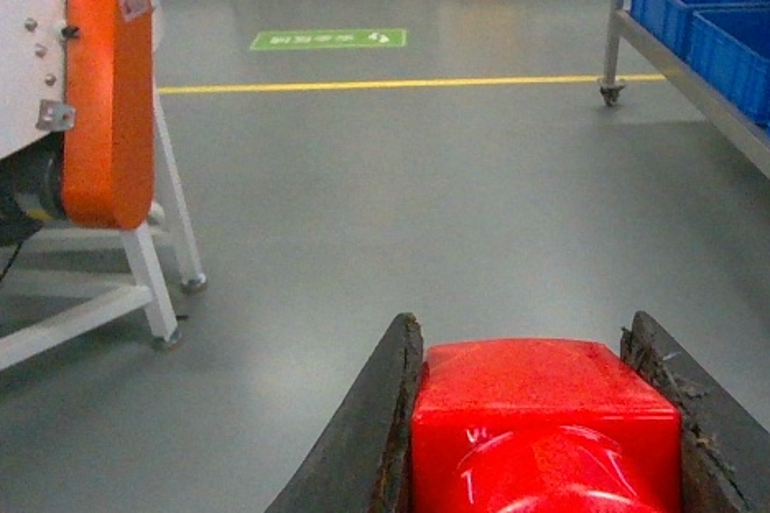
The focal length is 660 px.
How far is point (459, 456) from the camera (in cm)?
7.6
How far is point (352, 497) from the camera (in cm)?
6.3
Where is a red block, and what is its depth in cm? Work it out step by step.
Location: (545, 443)
Endpoints: (413, 455), (680, 455)
Size in the image = 680 - 413 = 267 px
True size ≈ 2.8 cm
Depth = focal length * true size / size in the image = 660 * 2.8 / 267 = 6.9 cm
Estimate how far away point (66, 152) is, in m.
1.102
